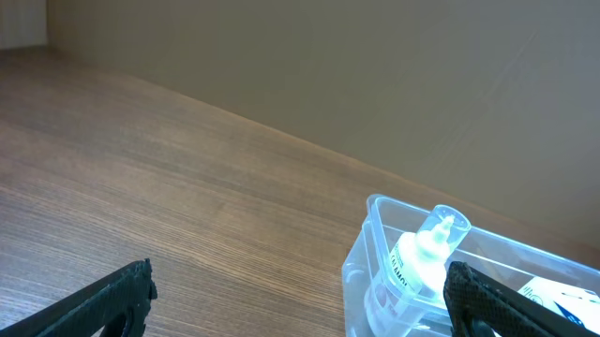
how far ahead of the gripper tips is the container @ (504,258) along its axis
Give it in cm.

18.5 centimetres.

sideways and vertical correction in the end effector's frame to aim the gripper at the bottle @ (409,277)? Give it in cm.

8.6 centimetres to the right / 11.0 centimetres down.

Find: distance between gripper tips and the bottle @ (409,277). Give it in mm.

176 millimetres.

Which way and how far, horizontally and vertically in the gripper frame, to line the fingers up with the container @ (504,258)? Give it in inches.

8.8 inches to the right / 6.4 inches down.

